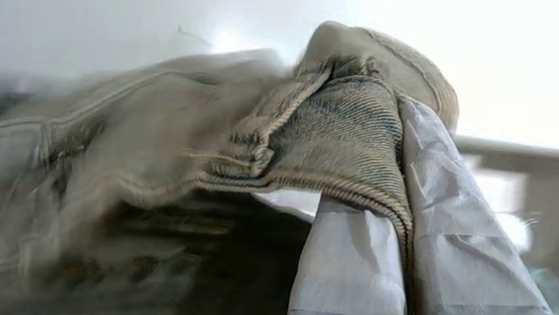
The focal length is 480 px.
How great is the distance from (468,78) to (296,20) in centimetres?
24.2

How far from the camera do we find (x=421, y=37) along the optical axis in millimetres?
540

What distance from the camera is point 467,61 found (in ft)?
1.88

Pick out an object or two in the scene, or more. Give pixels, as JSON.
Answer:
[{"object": "denim garment", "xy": [313, 137]}]

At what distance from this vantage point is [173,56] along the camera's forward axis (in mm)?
433

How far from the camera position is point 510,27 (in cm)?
60.0

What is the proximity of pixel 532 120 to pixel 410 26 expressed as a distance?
0.24m

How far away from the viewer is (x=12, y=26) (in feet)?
1.26

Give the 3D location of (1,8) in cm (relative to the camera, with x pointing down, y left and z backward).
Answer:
(-11.1, 20.3, -38.1)

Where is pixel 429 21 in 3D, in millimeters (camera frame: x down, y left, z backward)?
(-160, -177, -545)

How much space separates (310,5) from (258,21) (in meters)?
0.06

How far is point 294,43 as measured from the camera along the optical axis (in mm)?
478

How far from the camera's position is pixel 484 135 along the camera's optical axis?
59.2cm

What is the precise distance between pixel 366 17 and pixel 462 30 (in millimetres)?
143

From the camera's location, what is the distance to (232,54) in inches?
17.82
